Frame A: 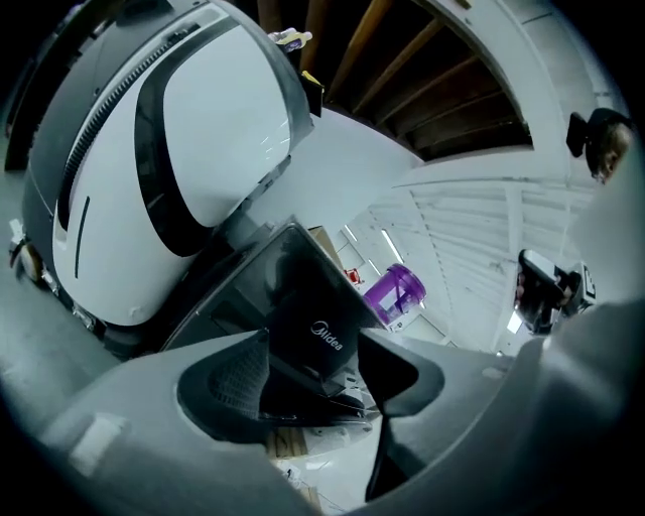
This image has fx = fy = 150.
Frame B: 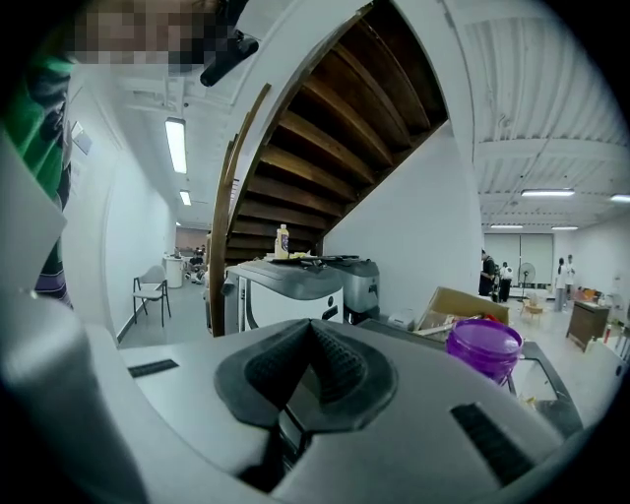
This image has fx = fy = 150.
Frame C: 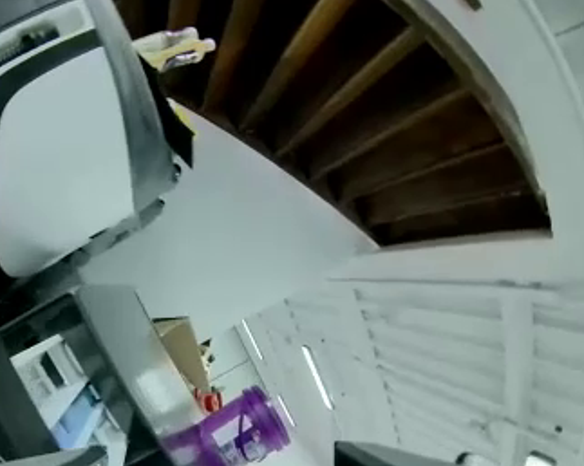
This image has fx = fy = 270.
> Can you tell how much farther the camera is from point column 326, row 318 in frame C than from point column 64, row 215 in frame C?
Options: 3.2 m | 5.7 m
3.2 m
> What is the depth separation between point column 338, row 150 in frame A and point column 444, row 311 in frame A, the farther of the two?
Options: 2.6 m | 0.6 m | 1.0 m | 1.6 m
2.6 m
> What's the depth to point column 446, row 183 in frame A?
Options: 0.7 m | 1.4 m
1.4 m
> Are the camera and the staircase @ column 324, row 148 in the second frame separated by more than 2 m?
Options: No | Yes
No
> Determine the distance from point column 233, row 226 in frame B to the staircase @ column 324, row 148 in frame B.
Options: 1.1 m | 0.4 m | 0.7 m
1.1 m
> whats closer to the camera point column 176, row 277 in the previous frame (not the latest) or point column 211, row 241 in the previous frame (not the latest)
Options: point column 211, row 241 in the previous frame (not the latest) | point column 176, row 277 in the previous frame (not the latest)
point column 211, row 241 in the previous frame (not the latest)
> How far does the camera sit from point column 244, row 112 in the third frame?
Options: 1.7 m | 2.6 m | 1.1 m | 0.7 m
1.7 m
